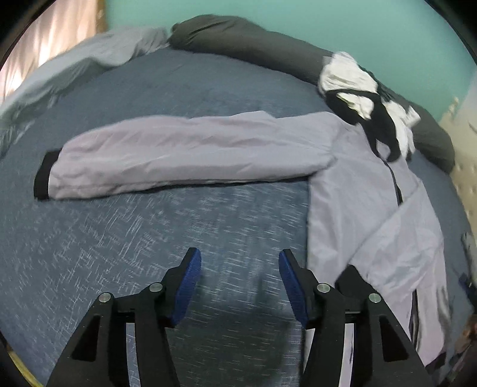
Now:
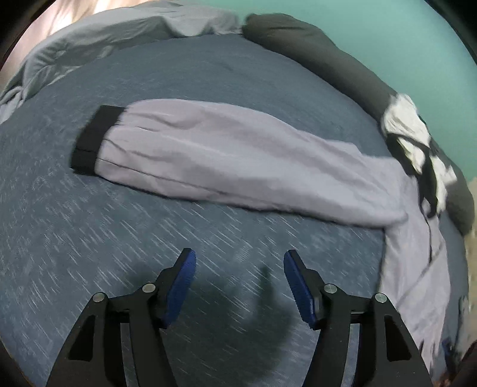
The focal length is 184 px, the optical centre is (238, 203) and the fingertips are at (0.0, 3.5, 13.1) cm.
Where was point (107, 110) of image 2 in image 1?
[50, 154]
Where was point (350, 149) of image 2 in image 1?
[256, 116]
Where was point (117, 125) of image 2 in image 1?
[57, 161]
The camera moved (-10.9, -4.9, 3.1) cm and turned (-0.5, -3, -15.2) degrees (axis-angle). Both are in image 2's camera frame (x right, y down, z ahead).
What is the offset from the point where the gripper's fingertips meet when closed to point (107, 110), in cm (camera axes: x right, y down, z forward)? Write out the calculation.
Match in image 1: (50, 154)
Lens distortion: too large to triangulate
Estimated depth: about 15.2 cm
Right of the camera: about -15.1 cm
Down from the camera: about -10.7 cm
Offset = (right, down, depth) - fingertips = (-15.1, -10.7, 15.2) - (0.0, 3.5, 13.1) = (-15.1, -14.2, 2.1) cm
Would closing now pinch that exact spot? no
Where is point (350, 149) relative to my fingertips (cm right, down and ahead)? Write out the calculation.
Match in image 1: (256, 116)
Lens distortion: too large to triangulate
Estimated depth: about 26.3 cm
Right of the camera: about 19.3 cm
Down from the camera: about -9.3 cm
Offset = (right, down, depth) - fingertips = (19.3, -9.3, 26.3) - (0.0, 3.5, 13.1) = (19.3, -12.8, 13.2) cm
Would closing now pinch that exact spot? no
